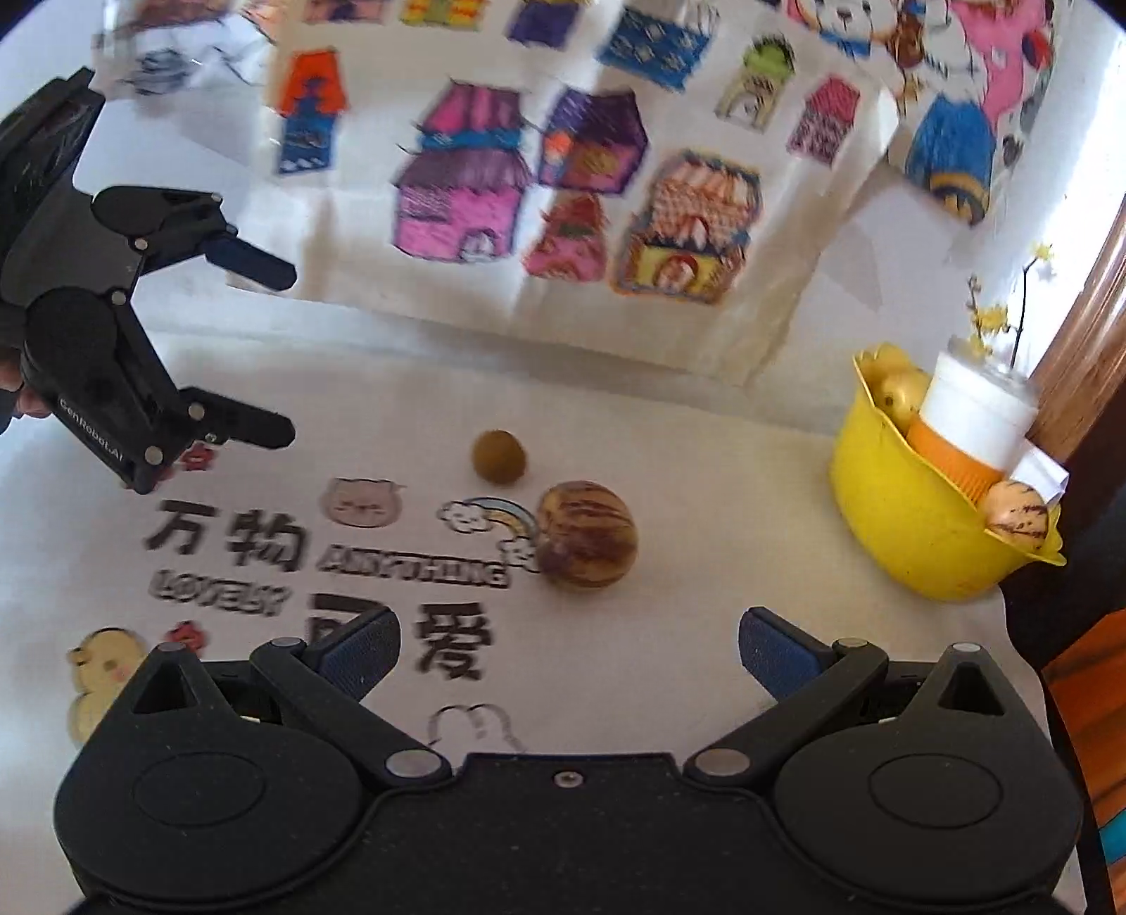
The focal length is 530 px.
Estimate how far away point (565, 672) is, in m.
0.214
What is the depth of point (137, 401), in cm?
13.4
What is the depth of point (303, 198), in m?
0.245
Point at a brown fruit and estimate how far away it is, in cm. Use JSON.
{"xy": [498, 455], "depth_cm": 27.1}
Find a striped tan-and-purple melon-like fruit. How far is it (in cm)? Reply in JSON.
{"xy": [588, 532], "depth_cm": 21.9}
